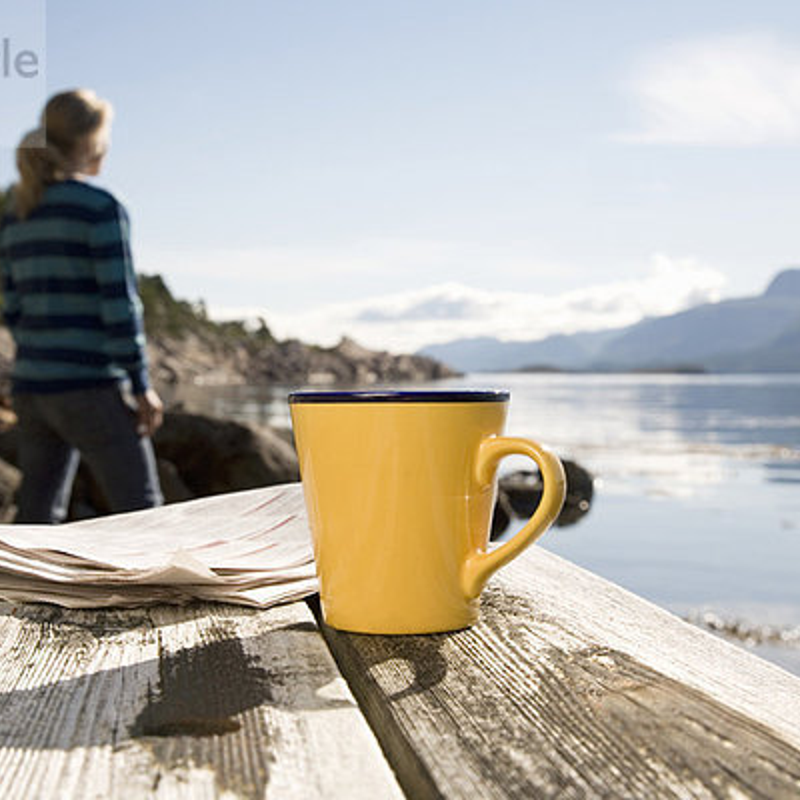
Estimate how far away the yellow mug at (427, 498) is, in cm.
89.0
